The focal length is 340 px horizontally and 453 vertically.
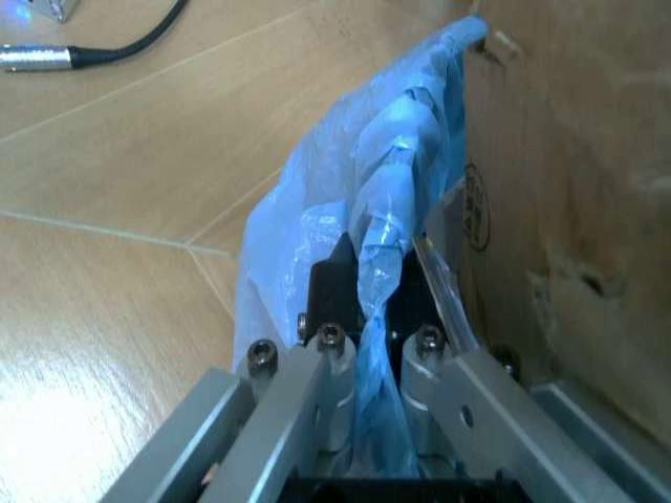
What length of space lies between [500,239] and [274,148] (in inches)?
12.52

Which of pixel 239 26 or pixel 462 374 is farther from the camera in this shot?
pixel 239 26

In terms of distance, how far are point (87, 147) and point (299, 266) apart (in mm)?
274

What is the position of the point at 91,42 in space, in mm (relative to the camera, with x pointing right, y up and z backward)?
(-242, 158, -340)

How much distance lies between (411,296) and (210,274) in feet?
0.80

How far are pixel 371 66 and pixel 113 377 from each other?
0.44 m

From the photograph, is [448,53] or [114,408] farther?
[114,408]

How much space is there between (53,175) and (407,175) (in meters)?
0.31

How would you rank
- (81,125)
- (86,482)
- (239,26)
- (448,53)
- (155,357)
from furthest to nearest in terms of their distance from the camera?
(239,26) → (81,125) → (155,357) → (86,482) → (448,53)

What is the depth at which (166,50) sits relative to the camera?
370 millimetres

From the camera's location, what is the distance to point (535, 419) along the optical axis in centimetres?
6.8

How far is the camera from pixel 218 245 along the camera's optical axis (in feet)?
1.06

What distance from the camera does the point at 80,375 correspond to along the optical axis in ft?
0.82

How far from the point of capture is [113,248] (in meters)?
0.29

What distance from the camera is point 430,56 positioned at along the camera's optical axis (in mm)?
138

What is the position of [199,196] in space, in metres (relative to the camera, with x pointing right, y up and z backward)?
(-0.129, 0.041, -0.333)

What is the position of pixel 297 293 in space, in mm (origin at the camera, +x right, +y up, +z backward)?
(-14, -13, -142)

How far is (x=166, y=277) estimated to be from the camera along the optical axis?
0.30 meters

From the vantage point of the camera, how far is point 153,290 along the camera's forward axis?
11.34 inches

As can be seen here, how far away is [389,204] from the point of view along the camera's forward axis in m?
0.12

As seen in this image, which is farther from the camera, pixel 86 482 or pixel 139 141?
pixel 139 141

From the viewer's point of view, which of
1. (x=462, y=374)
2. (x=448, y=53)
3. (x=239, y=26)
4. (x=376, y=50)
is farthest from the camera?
(x=376, y=50)

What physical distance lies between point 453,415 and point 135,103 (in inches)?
14.48
